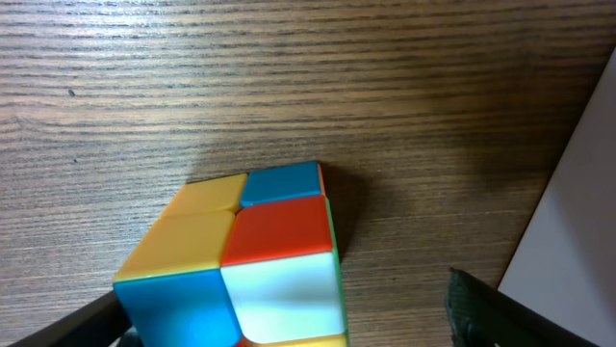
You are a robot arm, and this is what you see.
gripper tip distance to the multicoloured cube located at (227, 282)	3.4 cm
